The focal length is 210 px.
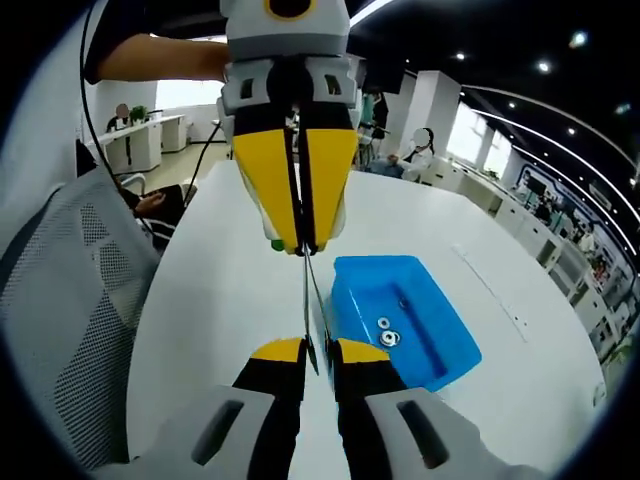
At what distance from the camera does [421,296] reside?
246 mm

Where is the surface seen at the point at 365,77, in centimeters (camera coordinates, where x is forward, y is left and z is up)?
(139.2, -38.3, 146.0)

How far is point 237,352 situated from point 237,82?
0.21 m

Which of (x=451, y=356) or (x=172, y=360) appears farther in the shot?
(x=451, y=356)

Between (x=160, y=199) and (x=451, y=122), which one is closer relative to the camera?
(x=160, y=199)

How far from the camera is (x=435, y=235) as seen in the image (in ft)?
1.50

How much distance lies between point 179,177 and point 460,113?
5589 mm

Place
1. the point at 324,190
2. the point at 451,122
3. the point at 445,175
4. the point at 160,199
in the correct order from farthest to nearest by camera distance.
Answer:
the point at 451,122 > the point at 445,175 > the point at 160,199 > the point at 324,190

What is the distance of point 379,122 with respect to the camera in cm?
210.3

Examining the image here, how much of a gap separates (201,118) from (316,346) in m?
4.64

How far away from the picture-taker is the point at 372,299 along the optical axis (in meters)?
0.26

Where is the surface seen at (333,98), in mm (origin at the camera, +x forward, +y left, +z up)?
(87, -6, 73)

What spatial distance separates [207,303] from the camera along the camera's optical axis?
0.21m

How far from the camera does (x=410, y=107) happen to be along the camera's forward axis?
3.42 metres

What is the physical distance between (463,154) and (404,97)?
198.8cm

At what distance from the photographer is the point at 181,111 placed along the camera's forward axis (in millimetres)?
2927

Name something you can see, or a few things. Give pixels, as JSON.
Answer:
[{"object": "tweezers", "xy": [306, 304]}]

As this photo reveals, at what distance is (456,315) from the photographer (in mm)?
192
